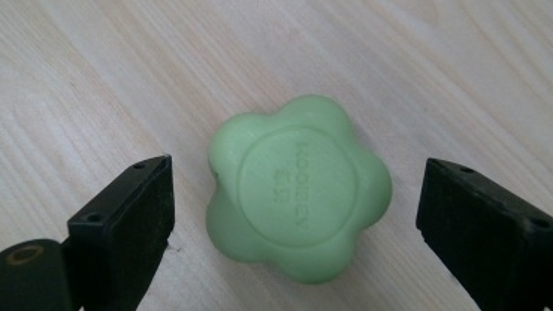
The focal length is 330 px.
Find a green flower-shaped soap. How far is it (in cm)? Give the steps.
Location: (302, 193)
Edges: (295, 278), (303, 96)
Apparent size = √((303 − 295)² + (278 − 96)²) = 182 px
Actual size ≈ 6.3 cm
Depth = focal length × actual size / apparent size = 330 × 6.3 / 182 = 11.4 cm
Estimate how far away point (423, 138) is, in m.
0.143
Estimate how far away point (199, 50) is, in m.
0.146
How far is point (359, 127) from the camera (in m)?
0.143
